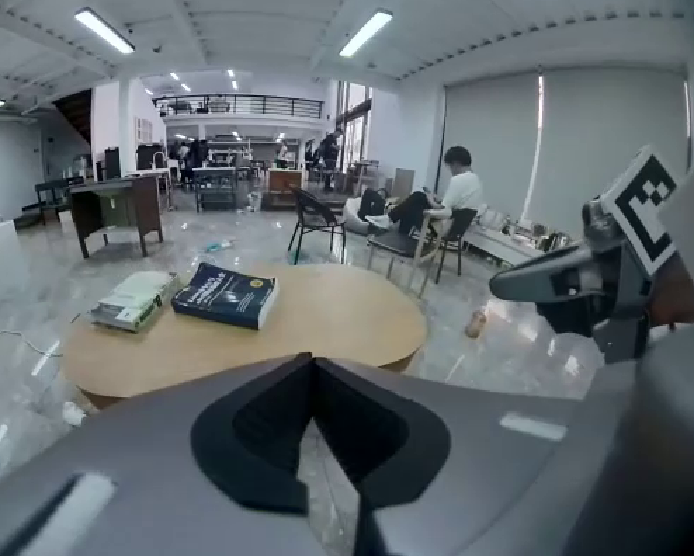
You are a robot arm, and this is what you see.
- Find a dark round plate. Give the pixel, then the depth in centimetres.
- I don't see any dark round plate in this image.
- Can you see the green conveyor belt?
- no
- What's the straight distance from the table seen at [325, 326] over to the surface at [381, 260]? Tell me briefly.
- Straight line: 174 cm.
